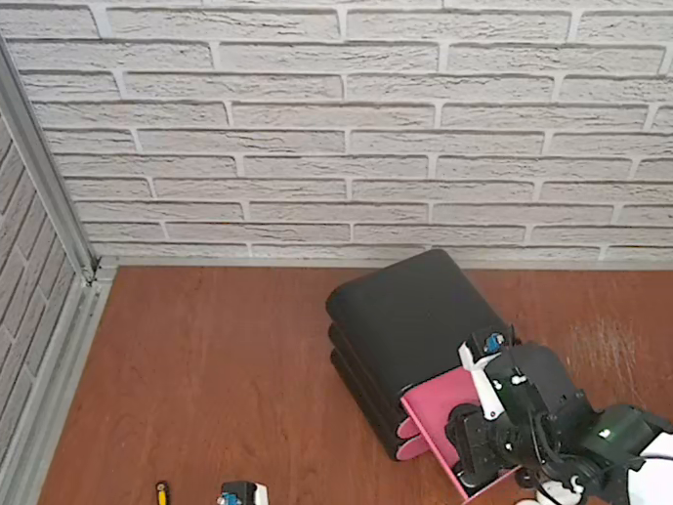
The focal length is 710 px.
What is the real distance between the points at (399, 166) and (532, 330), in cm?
33.7
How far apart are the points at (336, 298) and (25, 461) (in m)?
0.525
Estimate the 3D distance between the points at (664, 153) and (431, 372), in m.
0.551
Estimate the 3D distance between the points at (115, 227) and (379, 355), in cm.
58.3
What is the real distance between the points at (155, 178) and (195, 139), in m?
0.108
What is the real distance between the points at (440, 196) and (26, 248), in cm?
64.8
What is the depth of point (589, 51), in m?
0.970
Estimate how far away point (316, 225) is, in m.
1.205
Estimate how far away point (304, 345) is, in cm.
111.8
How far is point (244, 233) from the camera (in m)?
1.220
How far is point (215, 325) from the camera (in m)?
1.147
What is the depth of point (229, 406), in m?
1.048
